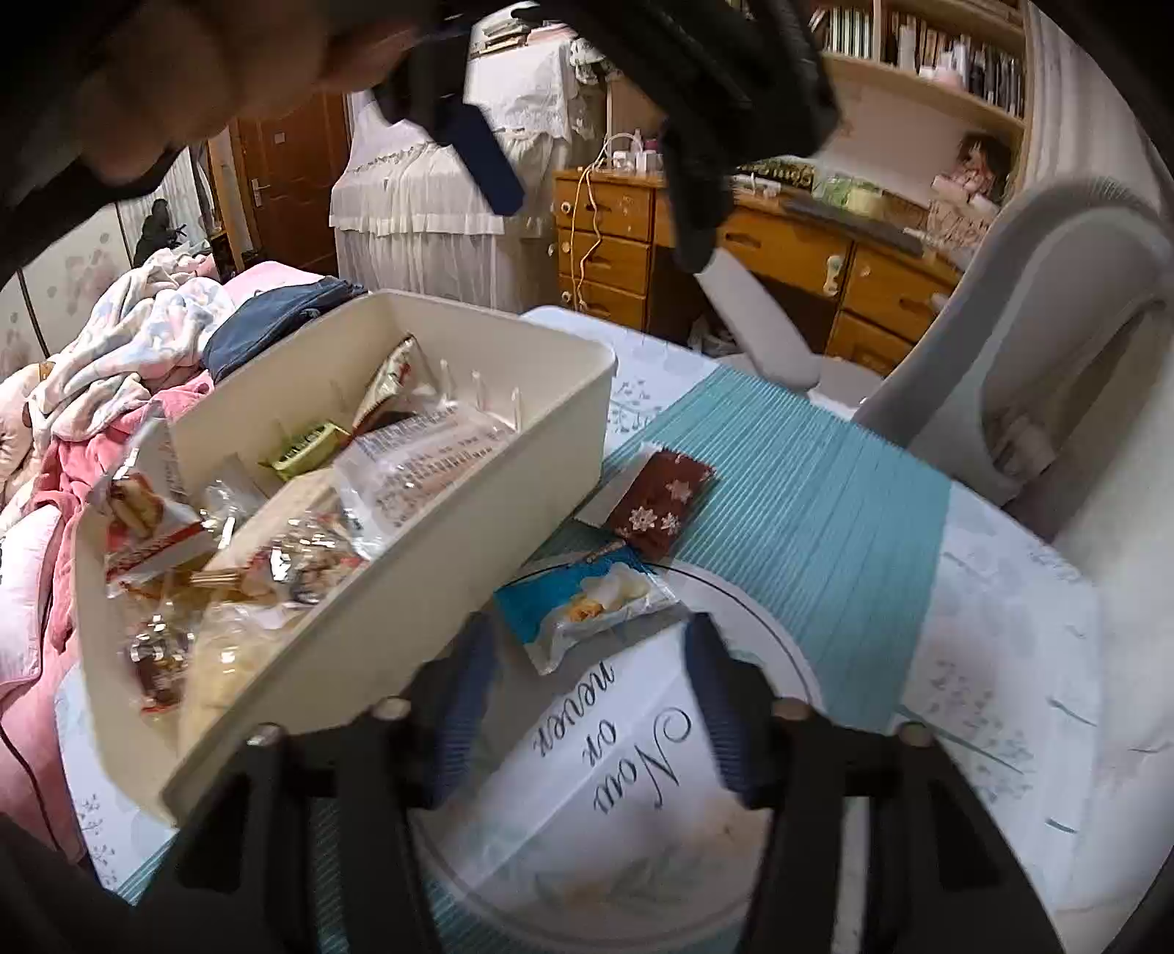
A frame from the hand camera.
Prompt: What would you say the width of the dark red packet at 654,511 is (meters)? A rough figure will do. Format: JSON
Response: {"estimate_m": 0.04}

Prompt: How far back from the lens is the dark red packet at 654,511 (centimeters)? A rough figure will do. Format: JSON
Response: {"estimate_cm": 25}

